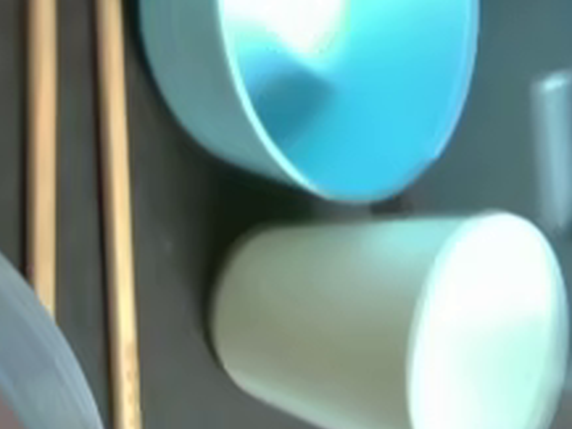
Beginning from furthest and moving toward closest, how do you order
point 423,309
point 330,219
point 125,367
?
1. point 330,219
2. point 125,367
3. point 423,309

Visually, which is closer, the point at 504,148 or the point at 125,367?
the point at 125,367

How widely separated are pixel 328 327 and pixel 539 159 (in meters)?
0.130

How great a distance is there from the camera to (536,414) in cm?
27.0

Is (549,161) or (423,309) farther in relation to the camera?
(549,161)

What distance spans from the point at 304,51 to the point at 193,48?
0.275 feet

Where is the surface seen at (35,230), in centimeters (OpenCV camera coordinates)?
(-6.7, 0.4, 22.4)

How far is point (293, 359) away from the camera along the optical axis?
0.252m

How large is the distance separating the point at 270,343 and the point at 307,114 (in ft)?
0.265

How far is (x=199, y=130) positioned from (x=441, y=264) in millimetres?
79

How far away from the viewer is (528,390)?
0.271 meters

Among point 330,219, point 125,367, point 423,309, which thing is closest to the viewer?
point 423,309

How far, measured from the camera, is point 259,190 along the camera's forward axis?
0.296 metres

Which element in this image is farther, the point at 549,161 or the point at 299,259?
the point at 549,161

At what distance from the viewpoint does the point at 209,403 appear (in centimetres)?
28.2

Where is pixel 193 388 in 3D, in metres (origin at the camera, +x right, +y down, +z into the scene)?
(-0.030, 0.057, 0.276)

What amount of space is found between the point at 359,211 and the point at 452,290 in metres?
0.105

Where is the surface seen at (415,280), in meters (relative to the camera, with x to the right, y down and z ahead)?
(0.031, 0.017, 0.226)

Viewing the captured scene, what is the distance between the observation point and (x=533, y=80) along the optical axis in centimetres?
32.2

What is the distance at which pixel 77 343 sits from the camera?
0.239 m

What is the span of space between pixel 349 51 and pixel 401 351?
12.3 cm

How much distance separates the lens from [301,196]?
0.312 meters

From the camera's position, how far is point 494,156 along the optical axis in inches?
13.42
